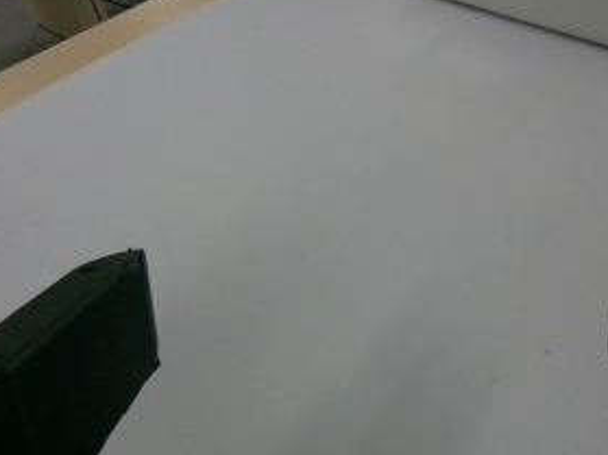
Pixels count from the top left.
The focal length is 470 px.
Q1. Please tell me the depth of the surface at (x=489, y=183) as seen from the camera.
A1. 9.6 inches

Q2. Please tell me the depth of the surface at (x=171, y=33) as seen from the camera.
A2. 15.2 inches

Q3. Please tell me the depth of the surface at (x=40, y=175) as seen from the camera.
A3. 11.3 inches

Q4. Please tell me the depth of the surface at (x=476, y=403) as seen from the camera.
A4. 6.8 inches

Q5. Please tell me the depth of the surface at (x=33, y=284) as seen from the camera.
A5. 9.2 inches

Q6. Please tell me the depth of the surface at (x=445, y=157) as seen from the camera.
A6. 10.3 inches

